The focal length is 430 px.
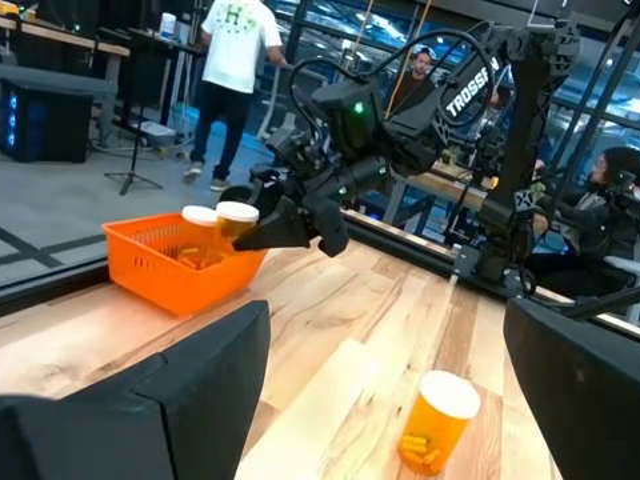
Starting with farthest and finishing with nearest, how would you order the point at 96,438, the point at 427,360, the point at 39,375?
the point at 427,360 > the point at 39,375 > the point at 96,438

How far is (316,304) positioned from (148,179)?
10.082ft

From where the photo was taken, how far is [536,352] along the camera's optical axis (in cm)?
8.7

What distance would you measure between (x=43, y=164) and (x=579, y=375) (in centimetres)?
344.1

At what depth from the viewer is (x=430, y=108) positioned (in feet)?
1.696

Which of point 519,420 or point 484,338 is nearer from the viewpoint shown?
point 519,420

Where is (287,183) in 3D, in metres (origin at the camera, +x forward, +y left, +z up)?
(0.486, 0.035, 0.063)

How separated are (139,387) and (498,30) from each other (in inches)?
23.83

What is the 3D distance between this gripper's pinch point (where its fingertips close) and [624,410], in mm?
55

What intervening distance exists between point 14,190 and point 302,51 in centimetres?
238.7

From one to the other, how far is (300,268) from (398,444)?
30.9 cm

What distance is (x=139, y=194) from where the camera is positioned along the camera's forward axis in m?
2.940

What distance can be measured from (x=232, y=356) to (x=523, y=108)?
640 mm

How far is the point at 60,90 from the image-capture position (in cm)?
289.6

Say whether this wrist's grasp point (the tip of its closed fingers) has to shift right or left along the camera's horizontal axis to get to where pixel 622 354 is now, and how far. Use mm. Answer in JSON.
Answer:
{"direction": "right", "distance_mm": 33}

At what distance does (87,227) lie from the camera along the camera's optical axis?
2.312m

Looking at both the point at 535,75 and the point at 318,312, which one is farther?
the point at 535,75

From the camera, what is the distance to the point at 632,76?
3.081m

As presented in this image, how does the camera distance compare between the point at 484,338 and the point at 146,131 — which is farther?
the point at 146,131

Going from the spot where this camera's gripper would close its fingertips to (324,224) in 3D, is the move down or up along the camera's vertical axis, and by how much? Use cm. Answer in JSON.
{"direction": "up", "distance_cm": 3.5}

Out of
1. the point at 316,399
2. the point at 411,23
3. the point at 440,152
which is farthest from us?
the point at 411,23

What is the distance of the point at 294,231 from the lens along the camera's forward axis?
466mm

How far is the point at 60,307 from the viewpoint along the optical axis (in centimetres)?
38.0

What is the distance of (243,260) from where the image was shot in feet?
1.493

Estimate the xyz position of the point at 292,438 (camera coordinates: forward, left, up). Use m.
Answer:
(0.316, 0.020, -0.145)

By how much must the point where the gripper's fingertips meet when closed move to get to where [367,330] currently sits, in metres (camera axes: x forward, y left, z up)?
(0.388, -0.037, -0.084)

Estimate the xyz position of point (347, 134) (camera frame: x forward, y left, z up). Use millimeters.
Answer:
(476, -31, 117)
